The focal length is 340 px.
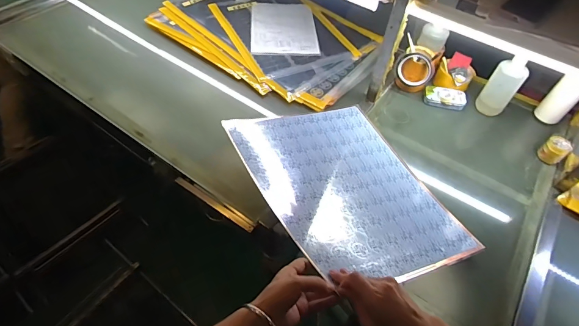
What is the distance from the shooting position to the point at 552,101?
936mm

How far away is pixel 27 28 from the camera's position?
3.980 feet

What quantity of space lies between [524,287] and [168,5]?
132.7cm

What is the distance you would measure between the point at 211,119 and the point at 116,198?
2.579ft

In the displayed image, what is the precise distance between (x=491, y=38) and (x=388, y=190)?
0.399 meters

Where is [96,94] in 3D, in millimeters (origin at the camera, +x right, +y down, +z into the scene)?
(-542, -193, 954)

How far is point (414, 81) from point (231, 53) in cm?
55.8

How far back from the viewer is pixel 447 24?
787 millimetres

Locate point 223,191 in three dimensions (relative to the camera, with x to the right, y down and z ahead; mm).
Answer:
(-151, 65, 778)

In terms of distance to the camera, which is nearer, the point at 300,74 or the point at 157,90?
the point at 157,90

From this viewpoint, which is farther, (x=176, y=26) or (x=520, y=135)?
(x=176, y=26)

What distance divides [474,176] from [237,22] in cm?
88.2

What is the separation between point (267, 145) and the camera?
0.764m

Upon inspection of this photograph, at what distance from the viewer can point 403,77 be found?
1.012m

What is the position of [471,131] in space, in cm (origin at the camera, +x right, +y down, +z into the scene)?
(53.3, -9.2, 99.5)

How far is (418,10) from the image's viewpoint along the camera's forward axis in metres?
0.795

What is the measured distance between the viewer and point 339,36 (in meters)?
1.170

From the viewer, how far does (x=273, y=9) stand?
1.245 meters

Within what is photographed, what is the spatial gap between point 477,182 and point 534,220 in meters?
0.140

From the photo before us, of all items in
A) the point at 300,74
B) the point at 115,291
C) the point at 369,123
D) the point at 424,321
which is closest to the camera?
the point at 424,321

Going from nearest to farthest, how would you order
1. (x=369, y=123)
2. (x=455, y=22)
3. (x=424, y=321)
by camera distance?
(x=424, y=321) < (x=455, y=22) < (x=369, y=123)

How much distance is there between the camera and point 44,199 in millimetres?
1314

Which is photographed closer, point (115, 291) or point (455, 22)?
point (455, 22)
